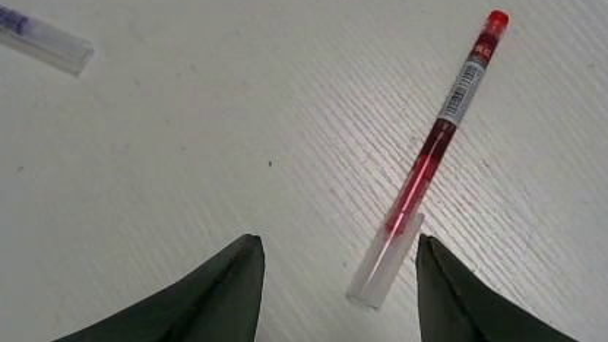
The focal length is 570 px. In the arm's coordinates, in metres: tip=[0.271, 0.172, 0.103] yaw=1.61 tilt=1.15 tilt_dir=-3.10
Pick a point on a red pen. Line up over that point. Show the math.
Red pen: pixel (399, 228)
Where the gripper would land: (347, 284)
Offset right in the image ≈ 0.021 m
Offset up in the image ≈ 0.022 m
Image right, in the arm's axes = (cos(yaw), sin(yaw)) = (cos(1.61), sin(1.61)) = (-0.039, 0.999)
Image up, in the arm's axes = (-sin(yaw), cos(yaw)) = (-0.999, -0.039)
Move = offset right × image right + offset up × image up = 0.021 × (-0.039, 0.999) + 0.022 × (-0.999, -0.039) = (-0.023, 0.020) m
New position = tip + move = (0.271, 0.172) + (-0.023, 0.020) = (0.248, 0.192) m
Distance to move = √((-0.023)² + 0.020²) = 0.030 m
Lined up before moving (within 0.02 m)? 0.030 ≥ 0.02, so no
